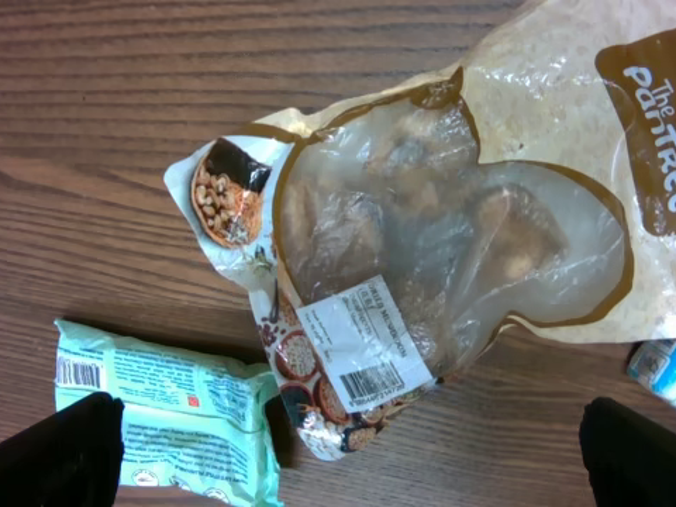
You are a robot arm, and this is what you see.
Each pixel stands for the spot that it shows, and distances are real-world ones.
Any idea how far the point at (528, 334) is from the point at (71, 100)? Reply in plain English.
Roughly 0.242m in a straight line.

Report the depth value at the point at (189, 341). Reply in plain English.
Depth: 0.233m.

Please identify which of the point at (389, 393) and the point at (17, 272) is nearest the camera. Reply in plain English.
the point at (389, 393)

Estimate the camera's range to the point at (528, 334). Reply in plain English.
Roughly 0.204m from the viewpoint.

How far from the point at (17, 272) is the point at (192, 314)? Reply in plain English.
Estimated: 0.096m.

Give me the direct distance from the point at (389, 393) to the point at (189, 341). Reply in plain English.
Approximately 0.109m.

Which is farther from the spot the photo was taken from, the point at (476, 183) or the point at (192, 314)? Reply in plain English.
Looks like the point at (192, 314).

